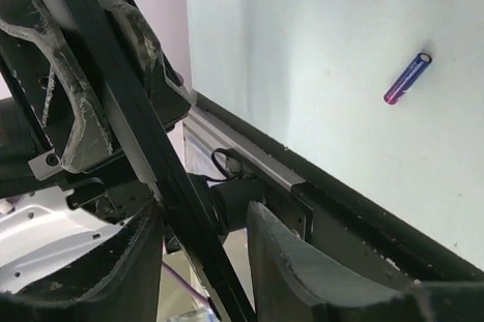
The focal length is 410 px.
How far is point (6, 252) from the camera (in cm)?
34.6
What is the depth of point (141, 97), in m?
0.121
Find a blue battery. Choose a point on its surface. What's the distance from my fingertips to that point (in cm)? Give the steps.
Where the fingertips would meet: at (206, 209), depth ≈ 14.9 cm
Blue battery: at (423, 60), depth ≈ 26.3 cm
Ahead = object depth − fingertip depth = 26.3 − 14.9 = 11.4 cm
Right of the fingertips ≈ 14.1 cm
Down from the fingertips ≈ -8.4 cm
Distance = √(ahead² + right² + down²) = √(11.4² + 14.1² + (-8.4)²) = 20.0 cm
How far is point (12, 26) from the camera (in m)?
0.148
